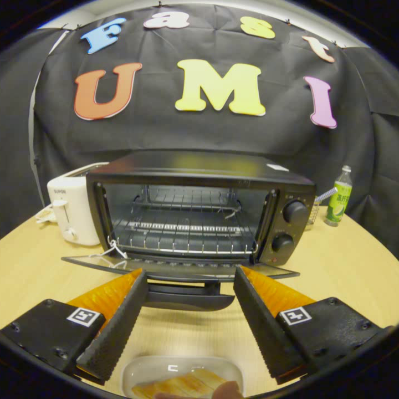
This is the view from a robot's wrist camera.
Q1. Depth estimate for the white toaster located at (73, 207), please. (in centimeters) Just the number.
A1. 26.7

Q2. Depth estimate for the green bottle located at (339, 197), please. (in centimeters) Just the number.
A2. 39.0

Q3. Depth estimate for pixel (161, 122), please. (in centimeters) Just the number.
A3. 56.8

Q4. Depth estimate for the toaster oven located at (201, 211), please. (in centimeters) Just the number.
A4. 43.1

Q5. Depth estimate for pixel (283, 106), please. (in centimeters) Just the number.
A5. 56.0

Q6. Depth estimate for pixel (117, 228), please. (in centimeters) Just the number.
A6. 28.6

